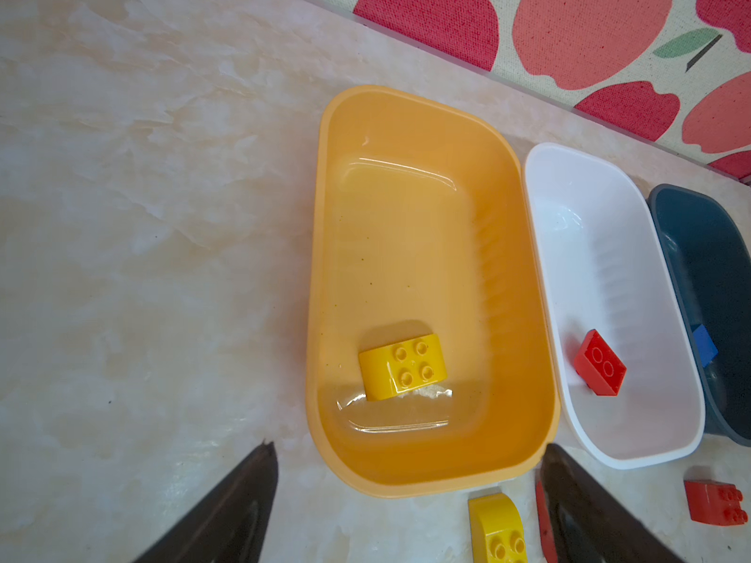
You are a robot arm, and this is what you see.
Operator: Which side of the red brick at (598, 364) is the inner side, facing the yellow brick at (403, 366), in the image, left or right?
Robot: left
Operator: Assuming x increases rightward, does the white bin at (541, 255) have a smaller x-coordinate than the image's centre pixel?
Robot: no
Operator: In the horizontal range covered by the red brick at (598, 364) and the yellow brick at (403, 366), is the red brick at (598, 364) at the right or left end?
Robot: right
